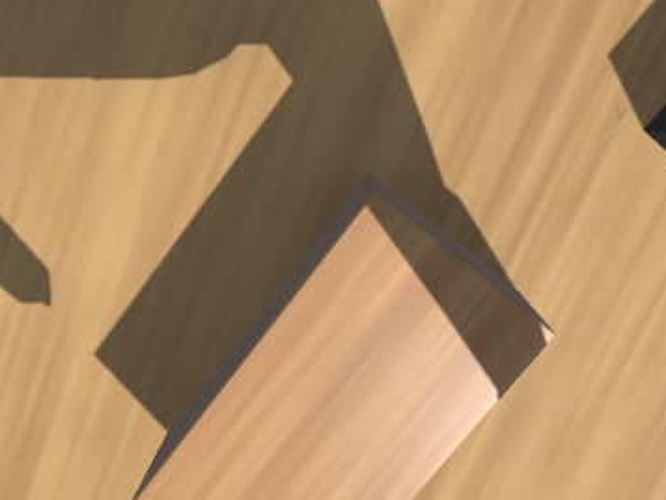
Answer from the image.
Distance of the block seen at (340,402) from the lens? Use a full sentence. The camera depth at the block seen at (340,402) is 17.0 centimetres.
Where along the depth axis is point (265,458), counting from the camera? Use a full sentence. The distance between the lens and point (265,458) is 17.3 centimetres.
What's the range from the camera to point (661,83)? Use a full sentence. Measured from the camera, point (661,83) is 19.9 centimetres away.
What distance is point (465,30) from the camera at? Use a full sentence. Point (465,30) has a depth from the camera of 19.8 centimetres.
How far away does point (4,452) sit from the point where this was shot? Use a full sentence. Point (4,452) appears at a camera distance of 21.8 centimetres.
